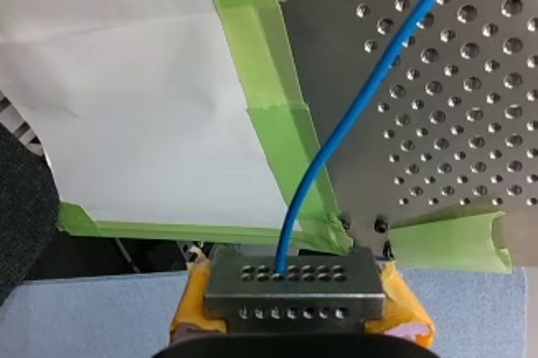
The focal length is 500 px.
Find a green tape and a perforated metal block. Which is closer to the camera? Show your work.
Green tape: at (456, 243), depth: about 35.0 cm
Perforated metal block: at (492, 129), depth: about 28.9 cm
Depths: 28.9 < 35.0
Closer: perforated metal block
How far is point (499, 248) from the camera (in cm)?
35.4
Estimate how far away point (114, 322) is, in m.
0.52
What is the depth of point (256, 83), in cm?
31.4
